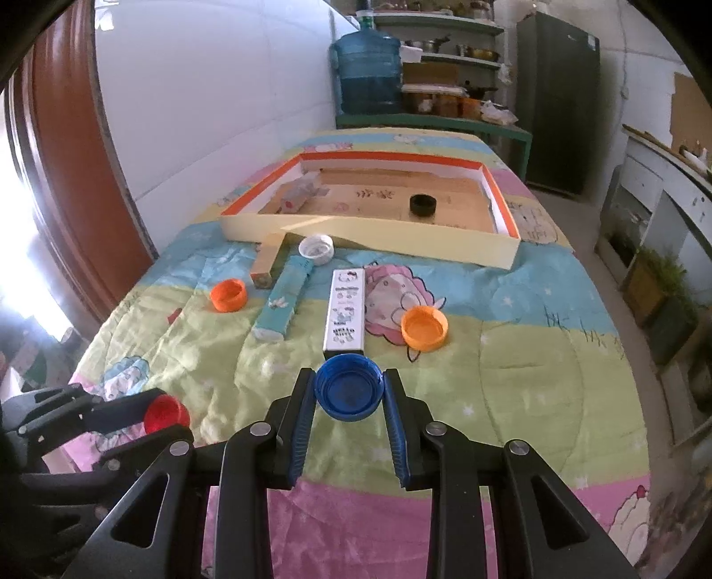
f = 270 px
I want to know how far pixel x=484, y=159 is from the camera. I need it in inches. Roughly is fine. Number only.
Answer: 18
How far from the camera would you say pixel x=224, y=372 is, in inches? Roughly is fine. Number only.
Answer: 7
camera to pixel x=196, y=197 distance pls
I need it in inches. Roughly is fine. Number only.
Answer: 14
